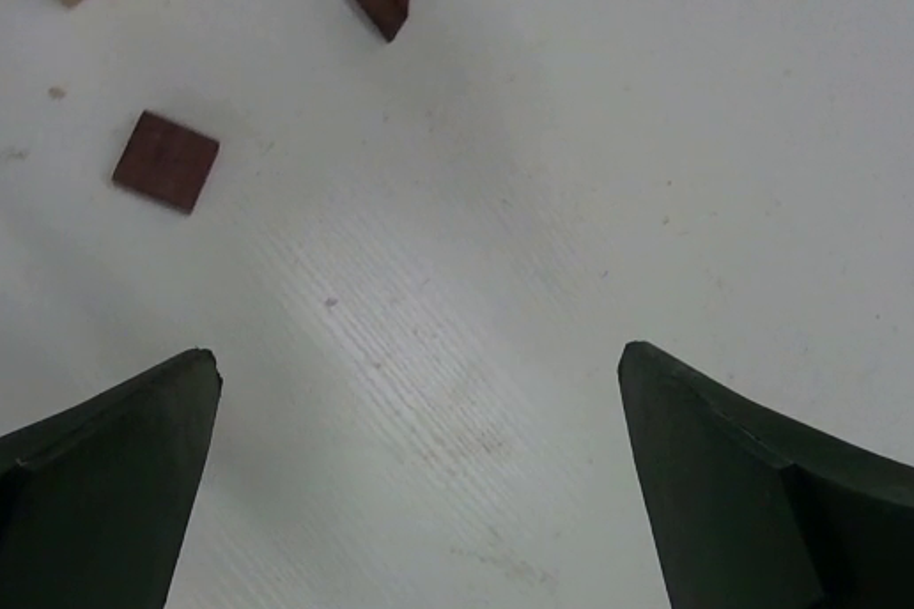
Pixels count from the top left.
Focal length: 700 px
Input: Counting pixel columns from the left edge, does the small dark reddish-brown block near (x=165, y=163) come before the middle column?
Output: yes
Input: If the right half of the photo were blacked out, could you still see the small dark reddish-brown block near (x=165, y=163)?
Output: yes
